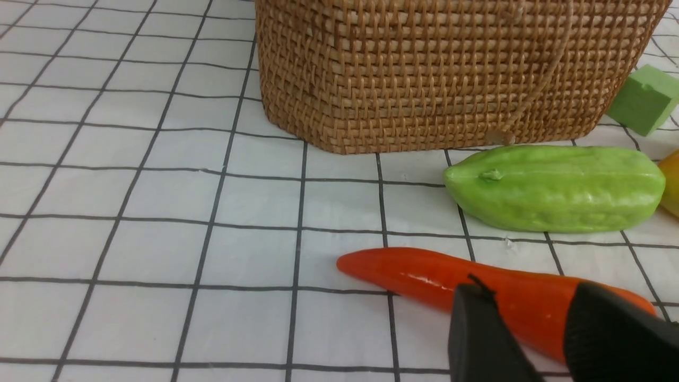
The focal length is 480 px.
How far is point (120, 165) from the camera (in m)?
0.28
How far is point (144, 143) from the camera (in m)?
0.30
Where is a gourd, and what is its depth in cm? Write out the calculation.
Position in the image: (538, 189)
Edges: (553, 231), (555, 146)
Size in pixels = √((555 - 553)² + (231 - 146)²) = 85 px
True size ≈ 4.6 cm
Depth = focal length × true size / size in pixels = 480 × 4.6 / 85 = 26.0 cm
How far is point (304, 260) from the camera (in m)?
0.25
